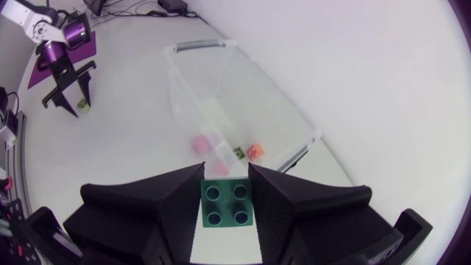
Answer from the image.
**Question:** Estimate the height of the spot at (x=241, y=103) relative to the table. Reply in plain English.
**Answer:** It's 3.2 cm up.

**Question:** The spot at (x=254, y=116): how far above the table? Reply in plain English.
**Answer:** Its height is 2.5 cm.

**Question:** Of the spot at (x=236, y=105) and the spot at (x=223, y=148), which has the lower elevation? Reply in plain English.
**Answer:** It's the spot at (x=236, y=105).

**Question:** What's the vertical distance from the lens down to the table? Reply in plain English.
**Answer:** The camera is at 33.9 cm.

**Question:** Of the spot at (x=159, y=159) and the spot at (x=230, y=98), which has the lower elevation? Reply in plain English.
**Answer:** It's the spot at (x=159, y=159).

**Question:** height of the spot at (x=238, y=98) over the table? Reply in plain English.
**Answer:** It's 3.9 cm up.

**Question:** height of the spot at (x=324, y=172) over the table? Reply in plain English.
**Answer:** It's 0.0 cm up.

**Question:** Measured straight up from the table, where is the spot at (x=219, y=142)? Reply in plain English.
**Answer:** Its height is 17.1 cm.

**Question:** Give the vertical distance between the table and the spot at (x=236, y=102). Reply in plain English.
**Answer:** It's 3.0 cm up.

